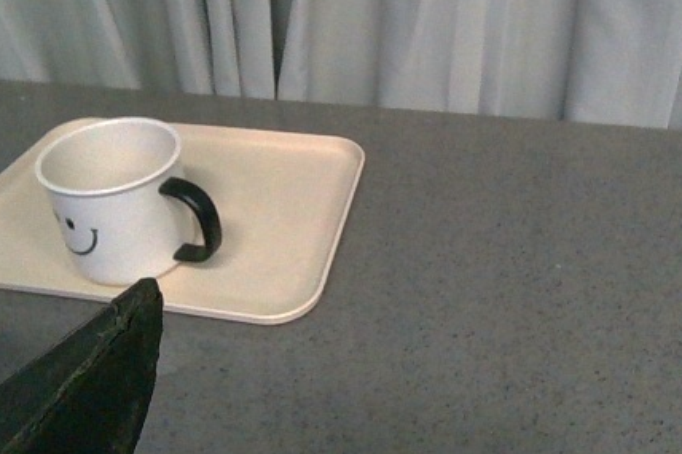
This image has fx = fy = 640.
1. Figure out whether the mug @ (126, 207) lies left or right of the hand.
With respect to the fingers, the mug @ (126, 207) is located on the left.
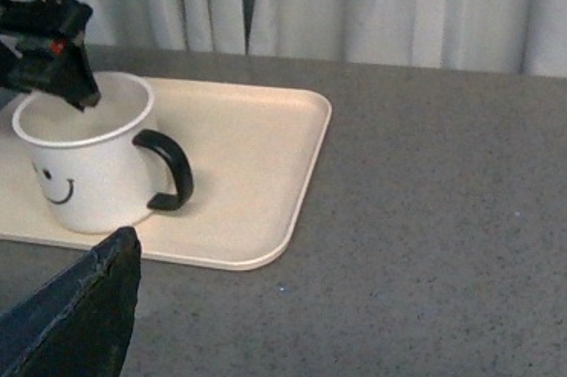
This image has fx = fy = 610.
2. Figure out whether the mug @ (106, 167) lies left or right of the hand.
With respect to the fingers, the mug @ (106, 167) is located on the left.
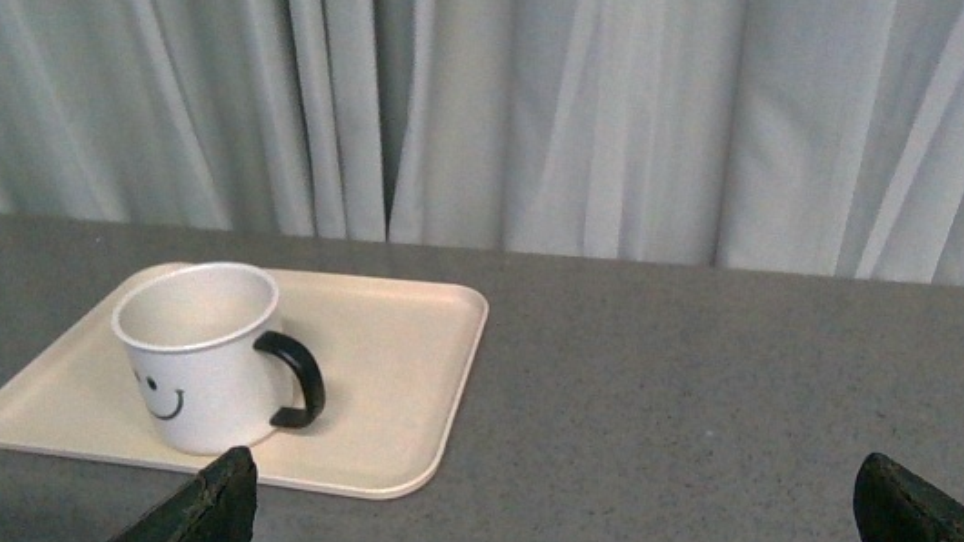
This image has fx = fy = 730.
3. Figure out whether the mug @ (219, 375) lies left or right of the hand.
With respect to the fingers, the mug @ (219, 375) is located on the left.
